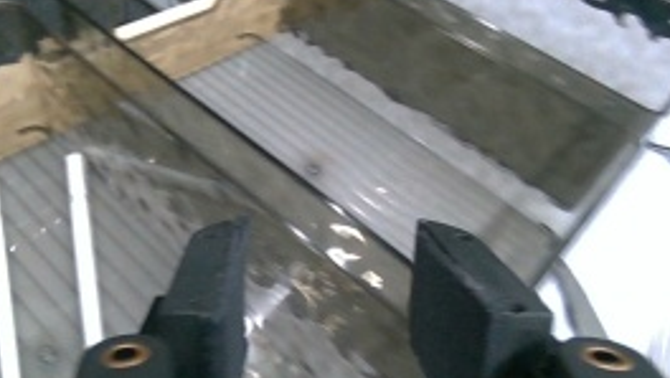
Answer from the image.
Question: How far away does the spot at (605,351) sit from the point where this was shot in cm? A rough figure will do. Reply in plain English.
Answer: I'd estimate 7 cm.

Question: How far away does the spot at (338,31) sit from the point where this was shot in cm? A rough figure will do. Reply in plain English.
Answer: I'd estimate 38 cm.

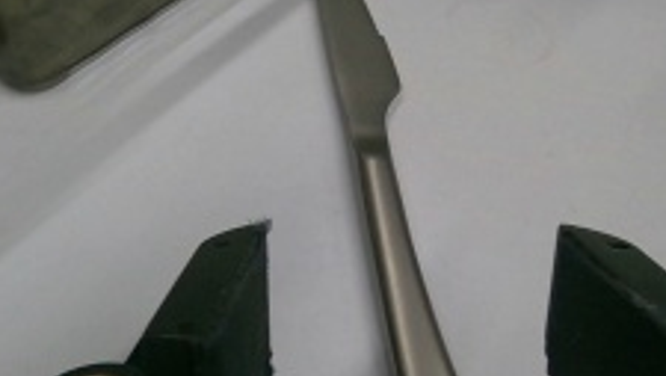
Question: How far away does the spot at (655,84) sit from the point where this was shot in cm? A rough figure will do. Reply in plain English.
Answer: I'd estimate 23 cm.

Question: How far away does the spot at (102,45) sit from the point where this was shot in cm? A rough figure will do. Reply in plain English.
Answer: I'd estimate 20 cm.

